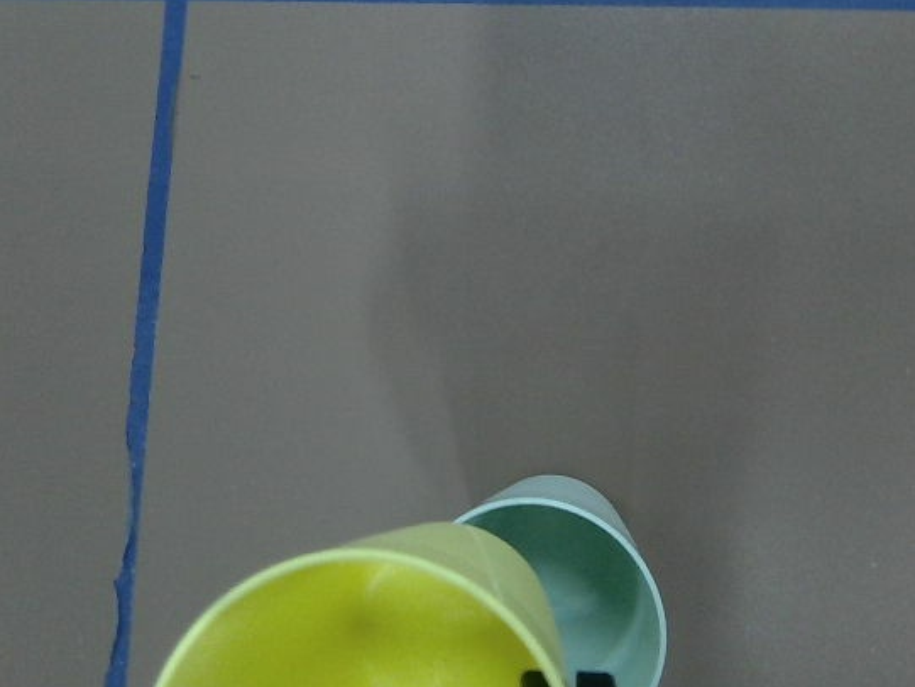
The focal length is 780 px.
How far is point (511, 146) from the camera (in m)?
0.313
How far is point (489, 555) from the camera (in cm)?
17.5
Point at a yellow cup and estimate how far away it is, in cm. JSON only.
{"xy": [288, 621], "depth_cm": 17.8}
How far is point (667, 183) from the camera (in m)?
0.304
